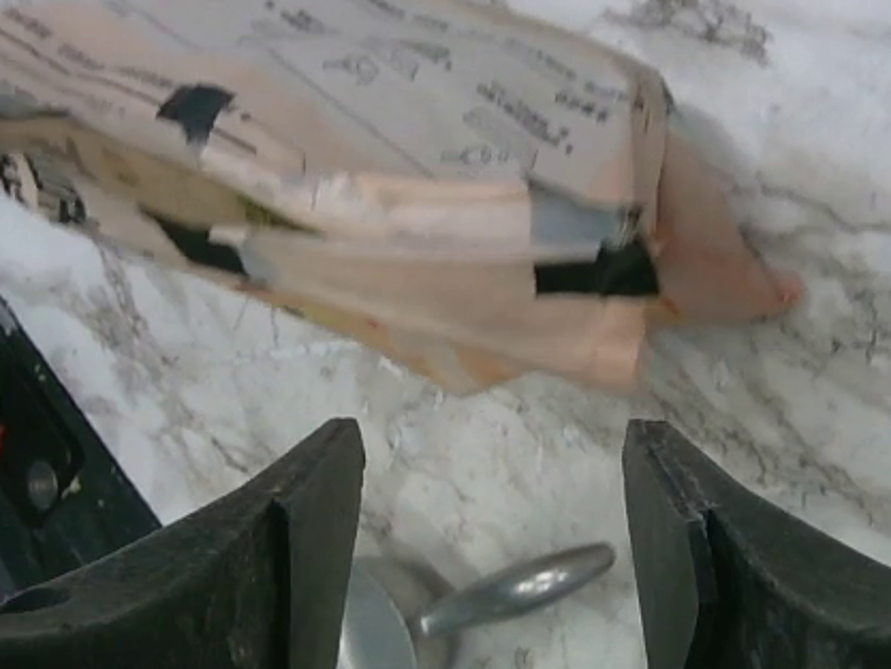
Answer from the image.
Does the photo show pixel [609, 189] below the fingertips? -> No.
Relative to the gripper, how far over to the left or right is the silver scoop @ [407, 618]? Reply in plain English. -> The lateral shift required before the jaws line up with the silver scoop @ [407, 618] is 43 mm left.
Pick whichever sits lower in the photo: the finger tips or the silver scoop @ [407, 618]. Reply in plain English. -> The silver scoop @ [407, 618] is lower in the photo.
